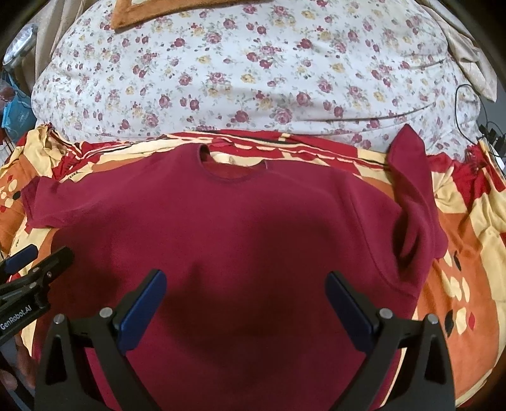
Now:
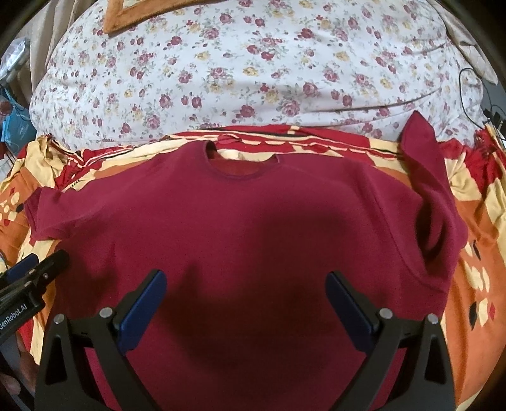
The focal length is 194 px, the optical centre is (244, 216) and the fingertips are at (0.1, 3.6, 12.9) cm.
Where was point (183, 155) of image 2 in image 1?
[179, 155]
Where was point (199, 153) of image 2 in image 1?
[193, 155]
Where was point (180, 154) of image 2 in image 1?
[176, 154]
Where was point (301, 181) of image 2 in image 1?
[284, 187]
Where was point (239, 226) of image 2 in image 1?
[232, 228]
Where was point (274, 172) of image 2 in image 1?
[262, 177]
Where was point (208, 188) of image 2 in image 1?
[200, 188]
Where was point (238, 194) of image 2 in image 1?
[226, 196]
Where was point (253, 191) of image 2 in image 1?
[240, 194]
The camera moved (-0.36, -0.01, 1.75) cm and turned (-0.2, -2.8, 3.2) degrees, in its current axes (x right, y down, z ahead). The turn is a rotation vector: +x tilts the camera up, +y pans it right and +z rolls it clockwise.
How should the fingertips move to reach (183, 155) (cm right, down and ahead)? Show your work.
In image 1: (179, 155)
Lens distortion: small
Without the rotation = (179, 155) rotated by (0.2, 2.8, -3.2) degrees = (186, 159)
Disparity in y = 159 − 155 = 4 px, too small to triangulate
Depth by eye ≈ 19.7 cm
Right of the camera ≈ -6.6 cm
Down from the camera ≈ -6.6 cm
Offset = (right, down, depth) − fingertips = (-6.6, -6.6, 19.7) − (0.1, 3.6, 12.9) = (-6.7, -10.2, 6.8) cm
Between the fingers? no
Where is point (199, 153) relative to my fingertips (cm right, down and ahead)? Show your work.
In image 1: (193, 155)
Lens distortion: small
Without the rotation = (193, 155) rotated by (0.2, 2.8, -3.2) degrees = (200, 158)
Disparity in y = 158 − 153 = 5 px, too small to triangulate
Depth by eye ≈ 19.2 cm
Right of the camera ≈ -4.7 cm
Down from the camera ≈ -6.6 cm
Offset = (right, down, depth) − fingertips = (-4.7, -6.6, 19.2) − (0.1, 3.6, 12.9) = (-4.8, -10.2, 6.3) cm
Between the fingers? no
